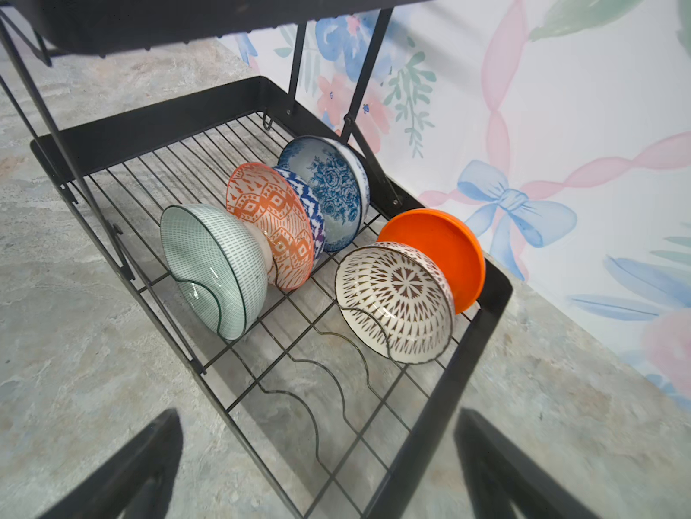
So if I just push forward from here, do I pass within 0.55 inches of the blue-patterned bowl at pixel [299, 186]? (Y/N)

N

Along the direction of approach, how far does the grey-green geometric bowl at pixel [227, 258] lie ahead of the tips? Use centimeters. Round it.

11 centimeters

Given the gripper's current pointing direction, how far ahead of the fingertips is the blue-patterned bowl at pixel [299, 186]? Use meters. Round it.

0.18 meters

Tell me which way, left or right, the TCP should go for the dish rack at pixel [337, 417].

Right

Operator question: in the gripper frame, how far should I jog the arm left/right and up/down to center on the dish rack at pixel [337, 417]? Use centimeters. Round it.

Right: 2 centimeters and down: 15 centimeters

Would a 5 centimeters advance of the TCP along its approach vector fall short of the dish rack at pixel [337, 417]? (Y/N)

Y

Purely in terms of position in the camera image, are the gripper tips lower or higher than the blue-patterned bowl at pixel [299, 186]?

Lower

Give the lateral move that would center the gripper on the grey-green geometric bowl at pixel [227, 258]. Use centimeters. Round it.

Left: 6 centimeters

